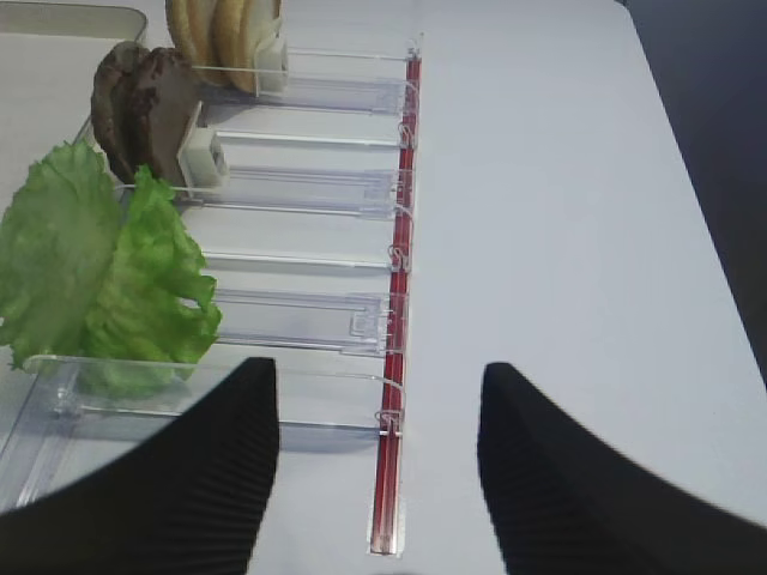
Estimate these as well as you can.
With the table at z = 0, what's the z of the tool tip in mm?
roughly 176 millimetres
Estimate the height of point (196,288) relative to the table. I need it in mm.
roughly 68 millimetres
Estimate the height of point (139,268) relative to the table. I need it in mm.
roughly 68 millimetres
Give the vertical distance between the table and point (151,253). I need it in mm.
roughly 76 millimetres
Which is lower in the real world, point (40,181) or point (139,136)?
point (139,136)
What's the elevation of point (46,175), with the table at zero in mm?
roughly 111 millimetres
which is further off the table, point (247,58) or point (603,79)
point (247,58)
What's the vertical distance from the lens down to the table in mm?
roughly 288 millimetres
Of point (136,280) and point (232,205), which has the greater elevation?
point (136,280)
